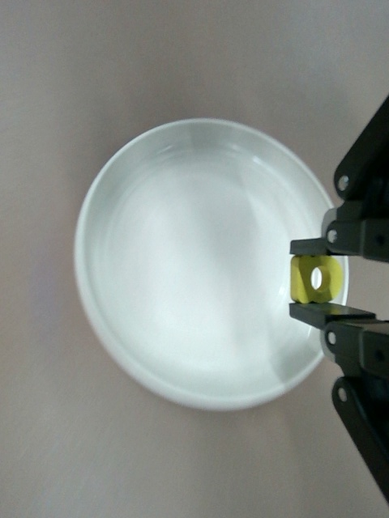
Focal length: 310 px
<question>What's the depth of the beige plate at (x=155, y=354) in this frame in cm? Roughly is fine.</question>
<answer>20 cm</answer>
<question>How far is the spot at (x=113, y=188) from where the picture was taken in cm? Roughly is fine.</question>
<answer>20 cm</answer>
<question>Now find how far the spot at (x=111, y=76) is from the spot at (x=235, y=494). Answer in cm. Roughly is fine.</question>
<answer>32 cm</answer>
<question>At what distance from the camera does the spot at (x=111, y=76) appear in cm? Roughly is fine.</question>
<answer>24 cm</answer>
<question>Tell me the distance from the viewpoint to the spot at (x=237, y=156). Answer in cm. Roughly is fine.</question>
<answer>25 cm</answer>
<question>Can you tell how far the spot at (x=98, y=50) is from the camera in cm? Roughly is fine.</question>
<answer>24 cm</answer>
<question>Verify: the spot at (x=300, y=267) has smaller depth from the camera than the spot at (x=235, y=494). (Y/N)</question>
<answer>Y</answer>
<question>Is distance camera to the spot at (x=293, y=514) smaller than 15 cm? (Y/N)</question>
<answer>N</answer>
